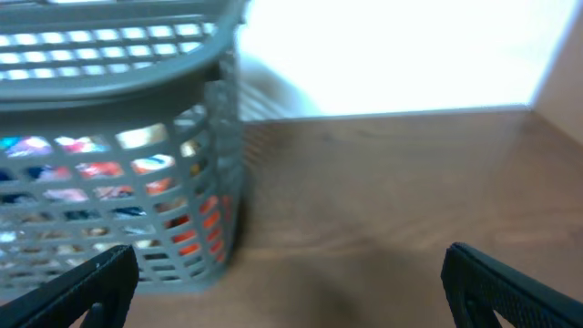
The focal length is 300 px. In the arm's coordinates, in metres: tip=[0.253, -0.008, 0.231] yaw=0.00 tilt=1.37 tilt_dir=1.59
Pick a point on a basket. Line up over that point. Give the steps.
Basket: at (110, 83)
Spot straight below the gripper: below the image
Gap right in the image ≈ -0.084 m
Gap up in the image ≈ 0.079 m
Image right, in the arm's axes = (cos(yaw), sin(yaw)) = (cos(0.00), sin(0.00)) = (1.000, 0.000)
Image up, in the arm's axes = (-sin(yaw), cos(yaw)) = (0.000, 1.000)
Move = gap right × image right + gap up × image up = -0.084 × (1.000, 0.000) + 0.079 × (0.000, 1.000) = (-0.084, 0.079) m
Target = tip + move = (0.253, -0.008) + (-0.084, 0.079) = (0.169, 0.071) m
Length of the move = √((-0.084)² + 0.079²) = 0.115 m
Lined up to begin with (within 0.02 m)? 0.115 ≥ 0.02, so no
